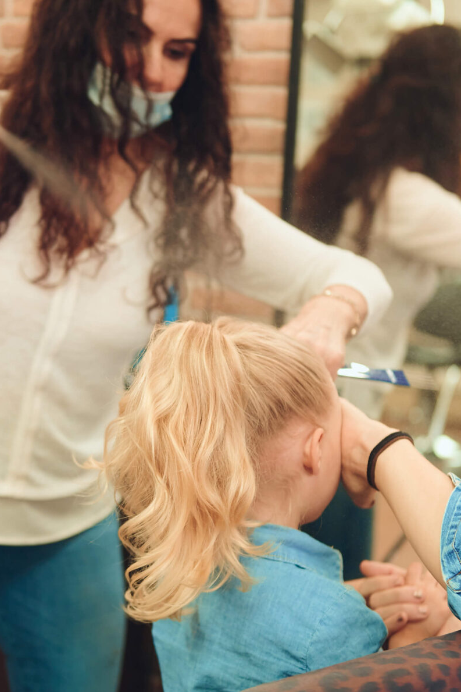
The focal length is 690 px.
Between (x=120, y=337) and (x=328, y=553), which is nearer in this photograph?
(x=328, y=553)

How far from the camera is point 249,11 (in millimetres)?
1234

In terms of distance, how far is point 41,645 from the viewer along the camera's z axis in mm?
1317

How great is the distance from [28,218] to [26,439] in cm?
40

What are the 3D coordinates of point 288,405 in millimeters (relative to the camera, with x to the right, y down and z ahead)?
(78, 80, 916)

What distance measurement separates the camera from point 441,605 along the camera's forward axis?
1.08m

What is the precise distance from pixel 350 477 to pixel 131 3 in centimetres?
84

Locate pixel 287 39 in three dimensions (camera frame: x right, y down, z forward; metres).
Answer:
(0.10, -0.56, 1.25)

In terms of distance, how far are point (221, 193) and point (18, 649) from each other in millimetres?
947

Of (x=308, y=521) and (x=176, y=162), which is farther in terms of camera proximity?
(x=176, y=162)

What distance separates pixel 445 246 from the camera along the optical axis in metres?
1.22

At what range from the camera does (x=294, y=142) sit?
1.27m

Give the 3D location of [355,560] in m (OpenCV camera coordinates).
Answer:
(0.23, 0.40, 1.28)

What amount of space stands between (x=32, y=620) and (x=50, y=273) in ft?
2.15

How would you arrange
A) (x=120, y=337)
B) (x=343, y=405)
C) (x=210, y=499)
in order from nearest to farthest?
(x=210, y=499) < (x=343, y=405) < (x=120, y=337)

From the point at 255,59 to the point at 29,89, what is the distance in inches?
16.2

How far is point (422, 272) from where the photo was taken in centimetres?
124

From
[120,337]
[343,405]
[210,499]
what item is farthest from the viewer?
[120,337]

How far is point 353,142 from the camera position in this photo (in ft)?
4.06

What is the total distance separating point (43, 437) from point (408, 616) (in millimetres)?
689

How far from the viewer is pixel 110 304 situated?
123cm

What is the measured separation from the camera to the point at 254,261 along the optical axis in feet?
4.16
